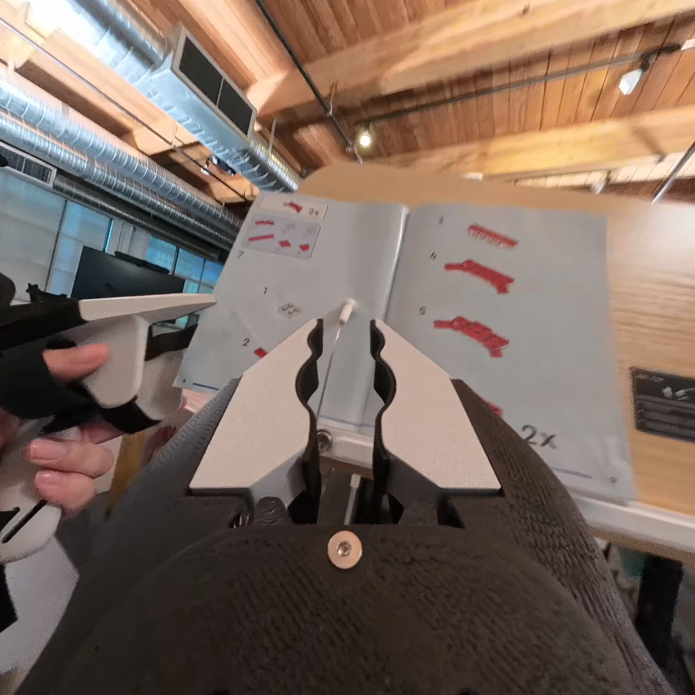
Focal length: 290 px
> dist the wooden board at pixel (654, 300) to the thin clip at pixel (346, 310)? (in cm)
19.4 centimetres
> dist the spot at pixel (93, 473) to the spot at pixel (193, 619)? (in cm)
17.9 centimetres
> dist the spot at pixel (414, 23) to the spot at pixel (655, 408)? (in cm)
306.5 centimetres
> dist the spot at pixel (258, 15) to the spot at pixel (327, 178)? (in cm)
325.7 centimetres
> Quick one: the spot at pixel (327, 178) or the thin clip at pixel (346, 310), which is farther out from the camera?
the spot at pixel (327, 178)
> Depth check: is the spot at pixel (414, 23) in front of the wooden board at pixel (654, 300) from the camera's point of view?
no
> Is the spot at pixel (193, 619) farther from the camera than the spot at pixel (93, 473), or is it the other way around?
the spot at pixel (93, 473)
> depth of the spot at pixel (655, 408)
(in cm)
16.2 centimetres
